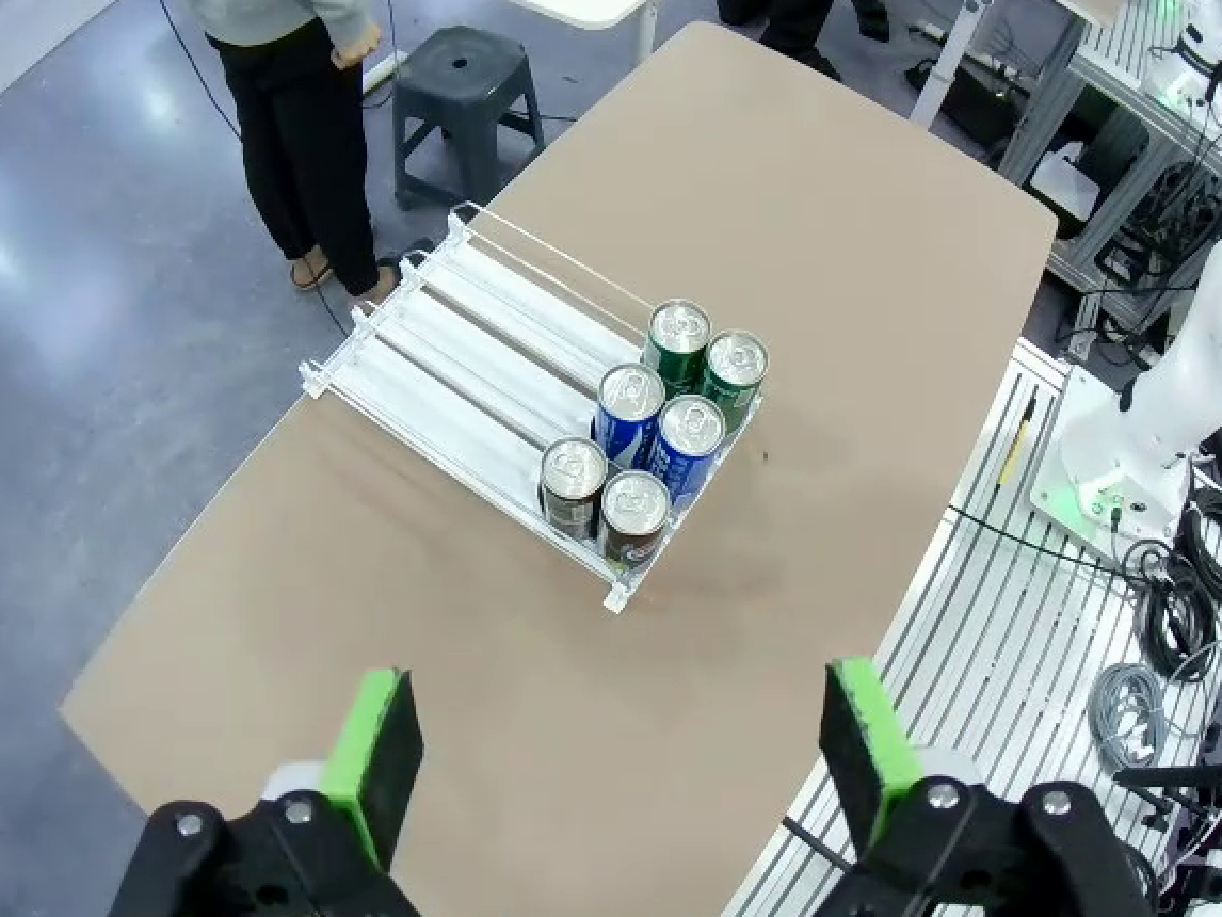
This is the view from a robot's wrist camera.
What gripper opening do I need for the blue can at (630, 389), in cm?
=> I'd put it at 4.4 cm.
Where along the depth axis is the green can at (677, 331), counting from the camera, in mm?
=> 615 mm.
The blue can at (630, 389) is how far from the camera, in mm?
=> The camera is 592 mm from the blue can at (630, 389).
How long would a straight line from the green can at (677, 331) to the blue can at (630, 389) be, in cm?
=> Somewhere around 6.6 cm.
